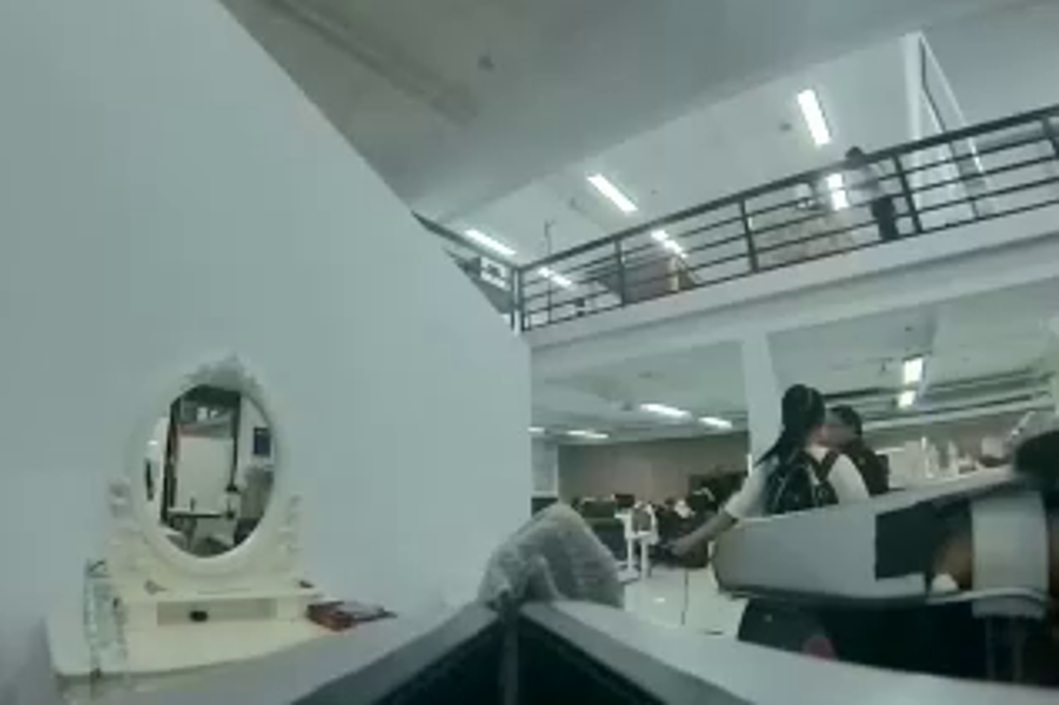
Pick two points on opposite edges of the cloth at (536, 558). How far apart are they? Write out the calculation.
Physical span ≈ 2.9 cm
Endpoints: (489, 563), (609, 552)
Apparent span = √((609 − 489)² + (563 − 552)²) = 121 px
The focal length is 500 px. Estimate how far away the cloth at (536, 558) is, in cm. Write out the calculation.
Depth = focal length × physical span ÷ apparent span = 500 × 2.9 ÷ 121 = 12.0 cm
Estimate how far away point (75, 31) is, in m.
1.213
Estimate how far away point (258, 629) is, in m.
1.367
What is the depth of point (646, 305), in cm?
423.3
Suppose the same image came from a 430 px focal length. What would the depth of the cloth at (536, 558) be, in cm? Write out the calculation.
Depth = focal length × physical span ÷ apparent span = 430 × 2.9 ÷ 121 = 10.3 cm
